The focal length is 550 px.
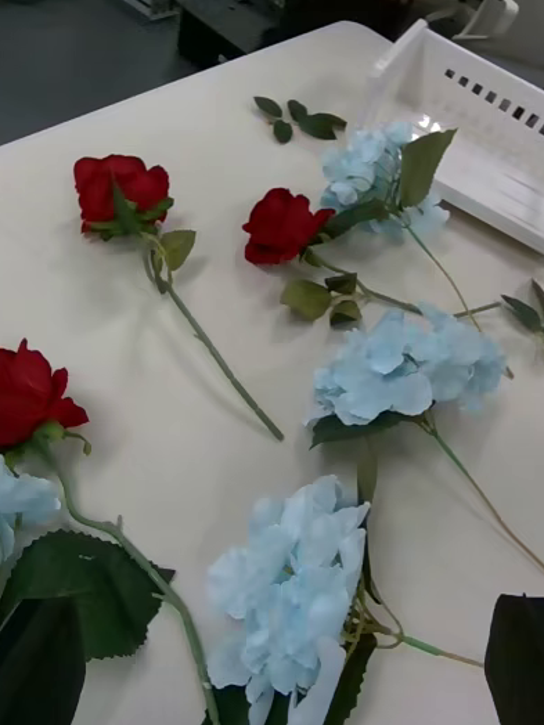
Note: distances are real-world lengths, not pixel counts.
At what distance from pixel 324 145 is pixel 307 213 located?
0.254 metres

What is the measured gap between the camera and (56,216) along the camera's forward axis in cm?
52.3

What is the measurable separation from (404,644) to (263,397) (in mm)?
215

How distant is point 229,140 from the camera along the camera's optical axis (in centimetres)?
68.0

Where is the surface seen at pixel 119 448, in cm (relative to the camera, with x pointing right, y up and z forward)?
(-11.3, -6.4, 40.8)

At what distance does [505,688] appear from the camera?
10.4 centimetres

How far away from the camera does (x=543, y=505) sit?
488mm

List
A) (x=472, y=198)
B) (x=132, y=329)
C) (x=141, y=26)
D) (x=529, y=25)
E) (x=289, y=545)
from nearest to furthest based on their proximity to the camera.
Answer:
(x=289, y=545) → (x=132, y=329) → (x=472, y=198) → (x=529, y=25) → (x=141, y=26)

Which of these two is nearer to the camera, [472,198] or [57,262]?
[57,262]

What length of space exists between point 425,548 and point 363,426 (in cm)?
11.5

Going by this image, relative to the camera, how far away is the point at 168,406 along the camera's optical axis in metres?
0.440

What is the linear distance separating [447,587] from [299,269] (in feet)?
1.094

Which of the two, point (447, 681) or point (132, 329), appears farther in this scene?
point (132, 329)

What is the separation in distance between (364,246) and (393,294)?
7.4cm

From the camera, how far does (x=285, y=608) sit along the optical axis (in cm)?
29.2

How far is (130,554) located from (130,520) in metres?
0.023

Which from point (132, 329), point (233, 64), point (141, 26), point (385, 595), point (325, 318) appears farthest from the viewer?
point (141, 26)

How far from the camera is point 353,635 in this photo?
327 millimetres

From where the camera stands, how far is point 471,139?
33.98 inches

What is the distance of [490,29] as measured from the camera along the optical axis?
1.708 metres

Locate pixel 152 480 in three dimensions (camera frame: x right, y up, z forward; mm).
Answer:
(-87, -86, 402)

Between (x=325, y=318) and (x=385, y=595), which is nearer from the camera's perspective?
(x=385, y=595)

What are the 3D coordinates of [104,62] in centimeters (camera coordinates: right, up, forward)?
(-65.0, 116.6, 207.0)
